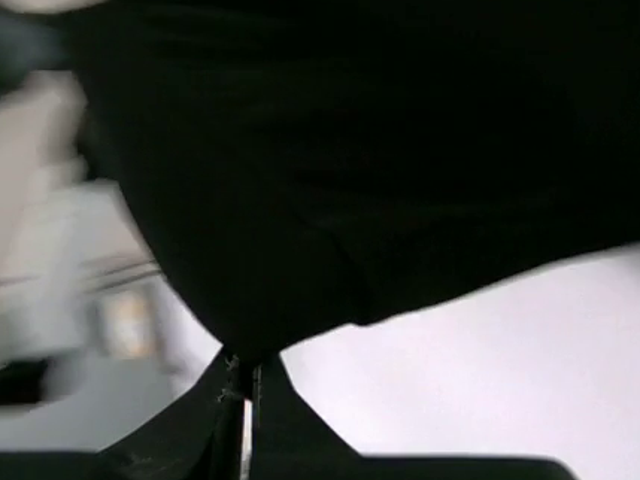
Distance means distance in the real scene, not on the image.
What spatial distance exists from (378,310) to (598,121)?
126 millimetres

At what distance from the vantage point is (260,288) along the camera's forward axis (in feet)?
0.488

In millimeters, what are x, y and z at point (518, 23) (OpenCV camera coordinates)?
(80, -88, 248)

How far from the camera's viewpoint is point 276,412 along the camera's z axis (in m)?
0.093

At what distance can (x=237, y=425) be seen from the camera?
88 millimetres

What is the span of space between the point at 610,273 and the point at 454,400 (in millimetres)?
149

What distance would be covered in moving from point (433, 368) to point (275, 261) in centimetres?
25.0

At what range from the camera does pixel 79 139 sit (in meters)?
0.506

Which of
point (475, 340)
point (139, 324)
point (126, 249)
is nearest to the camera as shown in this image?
point (475, 340)

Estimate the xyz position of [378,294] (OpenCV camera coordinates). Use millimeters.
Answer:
(15, 15, 158)

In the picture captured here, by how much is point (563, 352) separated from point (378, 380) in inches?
7.25

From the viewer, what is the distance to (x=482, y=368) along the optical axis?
33.7cm

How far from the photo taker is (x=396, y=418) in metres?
0.436

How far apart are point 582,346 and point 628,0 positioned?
0.145m

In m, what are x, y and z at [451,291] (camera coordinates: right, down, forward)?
(0.038, 0.015, 0.172)

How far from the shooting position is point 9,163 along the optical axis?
0.745 metres

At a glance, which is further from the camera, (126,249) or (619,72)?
(126,249)

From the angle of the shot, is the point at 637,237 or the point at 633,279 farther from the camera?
the point at 633,279

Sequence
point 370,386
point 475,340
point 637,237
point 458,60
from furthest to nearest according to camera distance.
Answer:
1. point 370,386
2. point 475,340
3. point 458,60
4. point 637,237

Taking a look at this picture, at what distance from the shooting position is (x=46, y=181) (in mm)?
777

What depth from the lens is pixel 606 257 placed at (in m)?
0.251

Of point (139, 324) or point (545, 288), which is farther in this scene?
point (139, 324)

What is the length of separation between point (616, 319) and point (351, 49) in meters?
0.185
